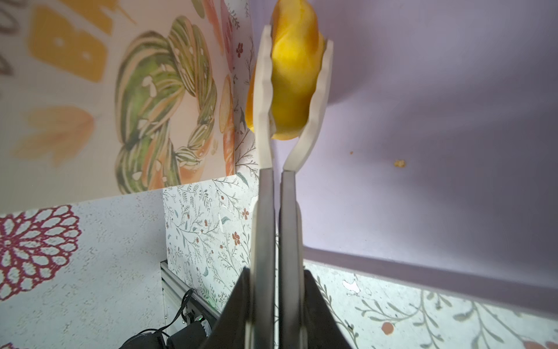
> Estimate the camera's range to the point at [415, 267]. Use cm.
It's about 13 cm away.
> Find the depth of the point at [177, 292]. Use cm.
49 cm, roughly.
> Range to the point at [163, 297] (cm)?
58 cm.
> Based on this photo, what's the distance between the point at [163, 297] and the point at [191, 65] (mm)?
They're about 676 mm apart.
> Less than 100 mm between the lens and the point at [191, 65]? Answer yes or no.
No
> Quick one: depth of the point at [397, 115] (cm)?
The point at [397, 115] sits about 14 cm away.
